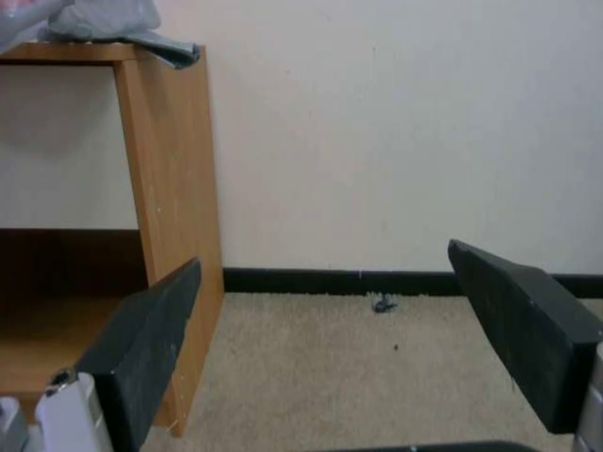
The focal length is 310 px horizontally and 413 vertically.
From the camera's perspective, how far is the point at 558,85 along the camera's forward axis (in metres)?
0.669

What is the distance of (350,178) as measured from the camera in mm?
736

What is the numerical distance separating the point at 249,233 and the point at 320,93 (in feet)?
1.021

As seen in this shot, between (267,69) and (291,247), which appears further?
(291,247)

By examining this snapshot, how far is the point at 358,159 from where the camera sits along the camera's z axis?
72.0 cm

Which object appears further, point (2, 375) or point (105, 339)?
point (2, 375)

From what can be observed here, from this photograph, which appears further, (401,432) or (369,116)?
(369,116)

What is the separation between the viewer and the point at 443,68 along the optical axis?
2.146 ft

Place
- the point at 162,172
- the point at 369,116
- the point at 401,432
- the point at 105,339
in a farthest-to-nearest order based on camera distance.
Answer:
1. the point at 369,116
2. the point at 401,432
3. the point at 162,172
4. the point at 105,339

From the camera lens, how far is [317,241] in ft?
2.602

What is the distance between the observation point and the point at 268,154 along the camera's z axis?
71.1 centimetres

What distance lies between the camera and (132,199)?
15.25 inches

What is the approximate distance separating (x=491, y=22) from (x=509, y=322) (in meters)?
0.713

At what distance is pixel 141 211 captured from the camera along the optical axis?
0.393 meters

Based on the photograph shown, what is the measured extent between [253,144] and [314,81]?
0.172m

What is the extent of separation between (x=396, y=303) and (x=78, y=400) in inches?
32.77

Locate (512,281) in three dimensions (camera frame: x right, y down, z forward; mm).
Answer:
(62, 12, 89)

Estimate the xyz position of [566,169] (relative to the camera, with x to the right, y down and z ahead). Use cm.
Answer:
(64.2, -10.4, 73.7)

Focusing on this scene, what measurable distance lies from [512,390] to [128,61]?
0.801 metres

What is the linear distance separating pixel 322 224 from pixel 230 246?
242mm

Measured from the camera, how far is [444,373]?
2.144ft

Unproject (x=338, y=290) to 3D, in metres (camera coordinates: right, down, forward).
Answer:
(0.100, 0.132, 0.845)

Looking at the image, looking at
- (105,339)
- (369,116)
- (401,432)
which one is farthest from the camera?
(369,116)
